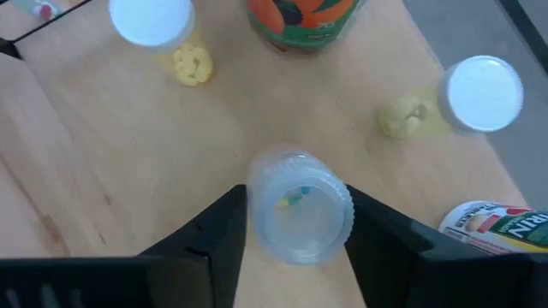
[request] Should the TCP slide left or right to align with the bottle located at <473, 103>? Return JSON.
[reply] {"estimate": "right"}
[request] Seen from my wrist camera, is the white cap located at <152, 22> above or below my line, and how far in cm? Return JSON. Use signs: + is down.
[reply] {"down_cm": -6.4}
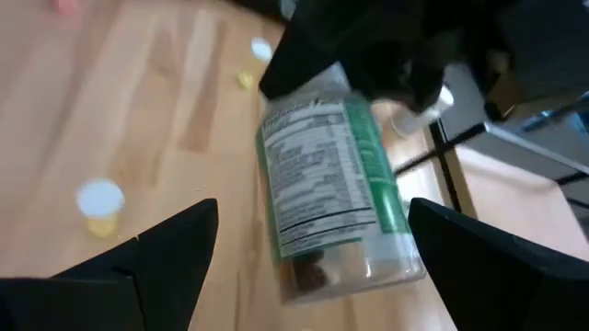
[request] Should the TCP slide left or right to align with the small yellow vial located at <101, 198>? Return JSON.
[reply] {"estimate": "left"}
